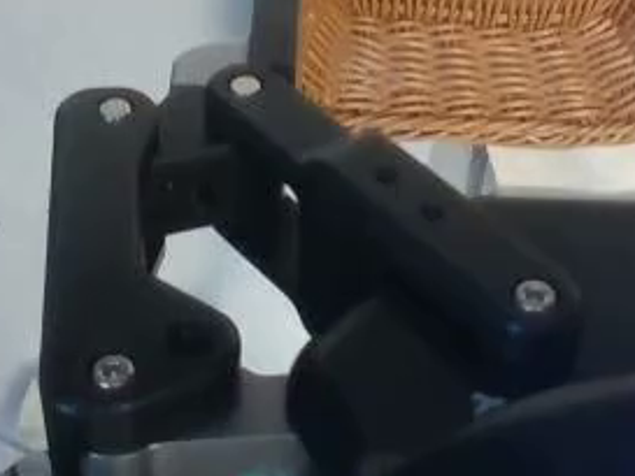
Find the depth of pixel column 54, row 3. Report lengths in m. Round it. 0.68
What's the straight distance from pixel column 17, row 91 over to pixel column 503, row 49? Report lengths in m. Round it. 0.25
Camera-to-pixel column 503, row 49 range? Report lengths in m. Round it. 0.65
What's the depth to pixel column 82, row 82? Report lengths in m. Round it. 0.72
